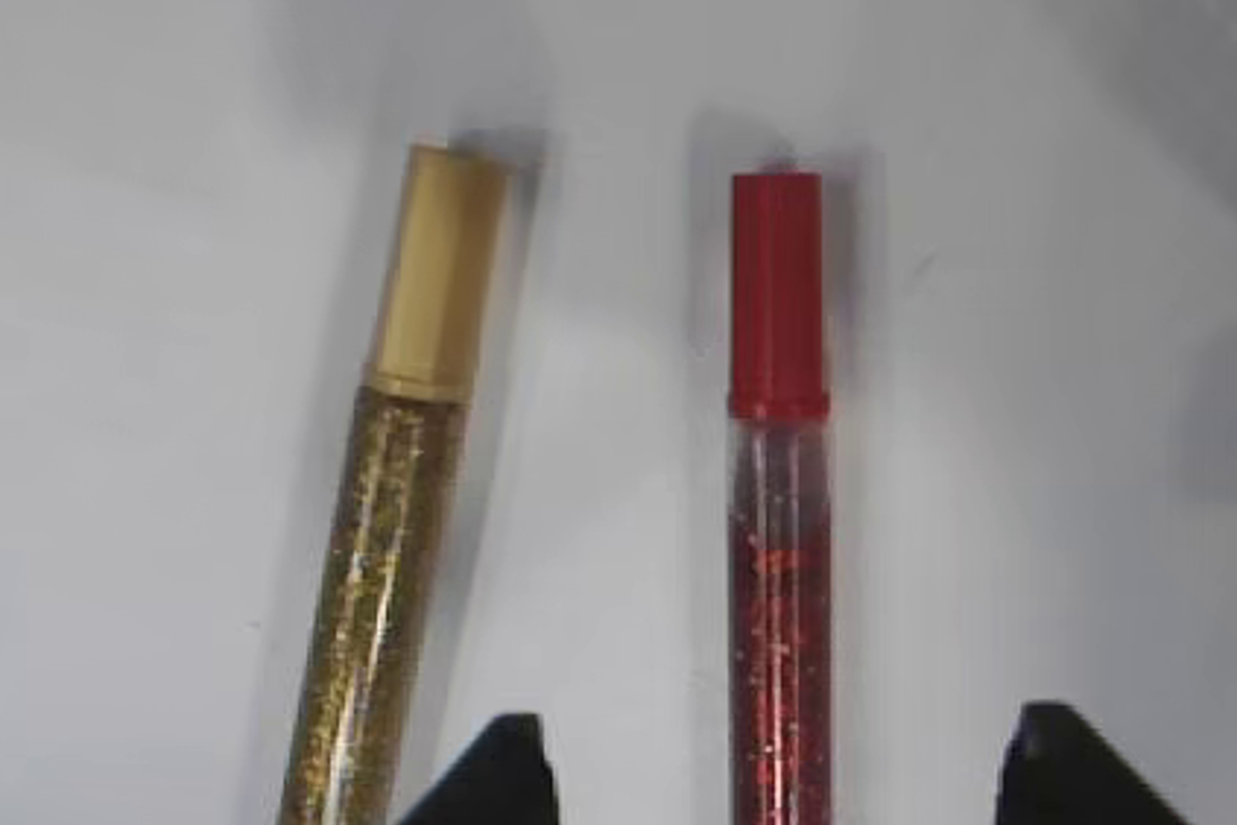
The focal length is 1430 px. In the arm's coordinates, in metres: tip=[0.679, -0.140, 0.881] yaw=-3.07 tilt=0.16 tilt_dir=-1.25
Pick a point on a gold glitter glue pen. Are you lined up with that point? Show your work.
Gold glitter glue pen: at (419, 373)
Spot straight below the gripper: (779, 497)
Error right in the picture ≈ -0.047 m
Error up in the picture ≈ 0.015 m
Picture right, in the arm's axes = (cos(yaw), sin(yaw)) = (cos(-3.07), sin(-3.07)) = (-0.997, -0.072)
Picture up, in the arm's axes = (-sin(yaw), cos(yaw)) = (0.072, -0.997)
Move = error right × picture right + error up × picture up = -0.047 × (-0.997, -0.072) + 0.015 × (0.072, -0.997) = (0.048, -0.012) m
Goal = tip + move = (0.679, -0.140) + (0.048, -0.012) = (0.727, -0.152) m
Length of the move = √(0.048² + (-0.012)²) = 0.049 m
Lined up (within 0.02 m)? 0.049 ≥ 0.02, so no
